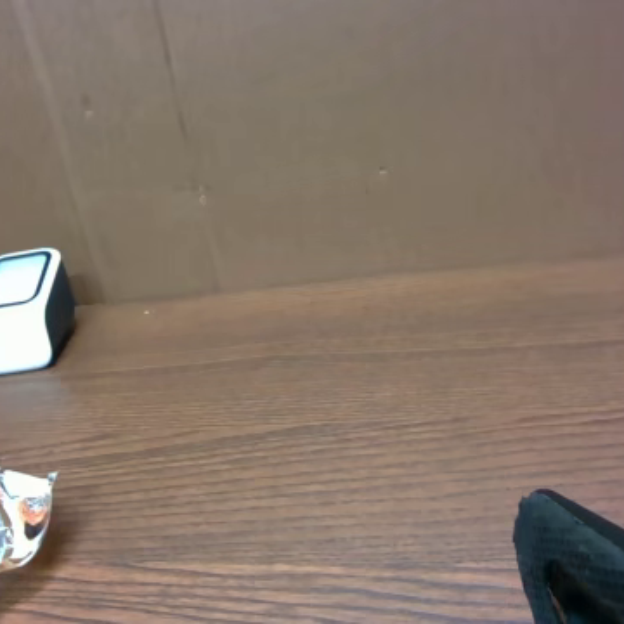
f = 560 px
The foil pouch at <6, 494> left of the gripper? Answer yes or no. yes
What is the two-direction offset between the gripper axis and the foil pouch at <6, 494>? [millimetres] It's 155 millimeters left and 182 millimeters down.
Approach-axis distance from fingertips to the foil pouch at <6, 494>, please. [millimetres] Close to 200 millimeters.
